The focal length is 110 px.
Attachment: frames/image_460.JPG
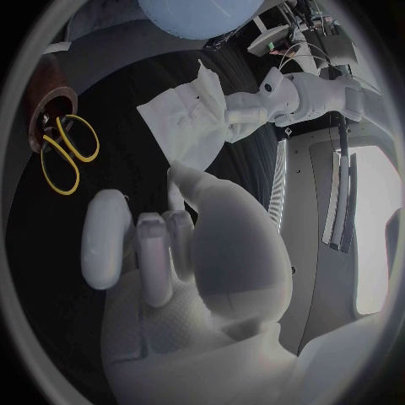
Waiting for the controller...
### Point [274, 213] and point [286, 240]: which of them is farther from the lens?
Point [274, 213].

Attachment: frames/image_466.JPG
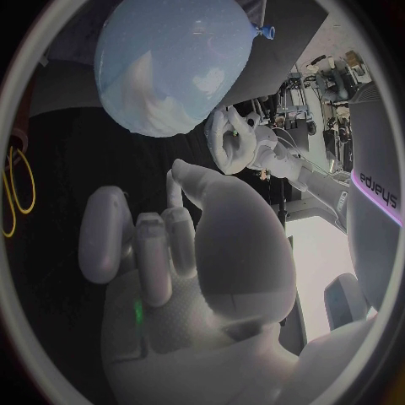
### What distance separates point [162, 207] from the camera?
It's roughly 0.95 m from the lens.

